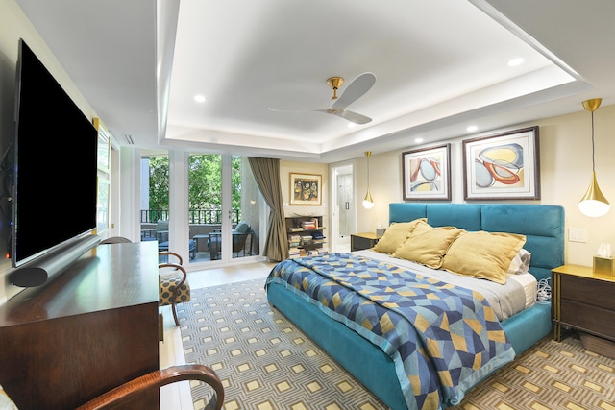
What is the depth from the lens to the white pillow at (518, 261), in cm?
279.9
